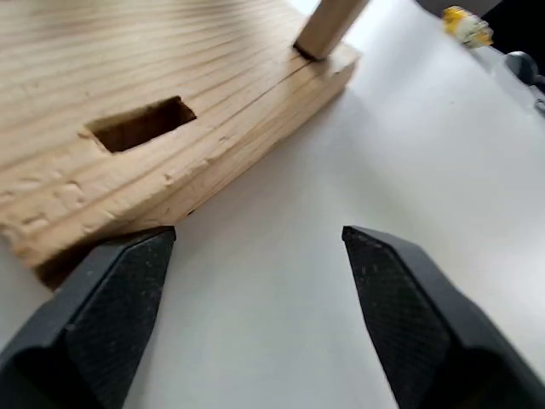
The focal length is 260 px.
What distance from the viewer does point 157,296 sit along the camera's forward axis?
84mm

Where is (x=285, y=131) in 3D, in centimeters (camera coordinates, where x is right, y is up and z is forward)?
(1.0, 5.0, 14.6)

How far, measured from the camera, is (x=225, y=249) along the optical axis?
103mm

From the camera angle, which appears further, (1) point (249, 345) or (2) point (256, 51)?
(2) point (256, 51)

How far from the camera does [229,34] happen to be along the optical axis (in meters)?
0.14

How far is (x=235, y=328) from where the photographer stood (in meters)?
0.09

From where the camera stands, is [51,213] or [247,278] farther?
[247,278]

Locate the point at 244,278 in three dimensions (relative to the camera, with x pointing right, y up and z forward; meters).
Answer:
(-0.009, -0.023, 0.099)

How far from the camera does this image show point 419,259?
0.218 feet

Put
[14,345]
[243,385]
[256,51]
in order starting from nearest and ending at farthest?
[14,345] → [243,385] → [256,51]

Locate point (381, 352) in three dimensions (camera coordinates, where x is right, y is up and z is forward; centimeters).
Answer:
(3.3, -3.8, 7.4)

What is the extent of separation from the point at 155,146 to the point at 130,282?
44mm

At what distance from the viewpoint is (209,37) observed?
0.13 metres

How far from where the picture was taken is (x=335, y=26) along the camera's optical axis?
0.481ft

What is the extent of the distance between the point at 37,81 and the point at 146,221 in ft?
0.19

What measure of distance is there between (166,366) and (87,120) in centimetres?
8.1

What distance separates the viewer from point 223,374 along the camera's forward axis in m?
0.08

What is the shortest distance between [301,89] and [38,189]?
0.12 meters

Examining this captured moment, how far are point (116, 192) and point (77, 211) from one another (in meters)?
0.01

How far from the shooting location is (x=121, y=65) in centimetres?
9.9

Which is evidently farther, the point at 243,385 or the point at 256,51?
the point at 256,51

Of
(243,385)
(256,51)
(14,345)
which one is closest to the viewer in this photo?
(14,345)
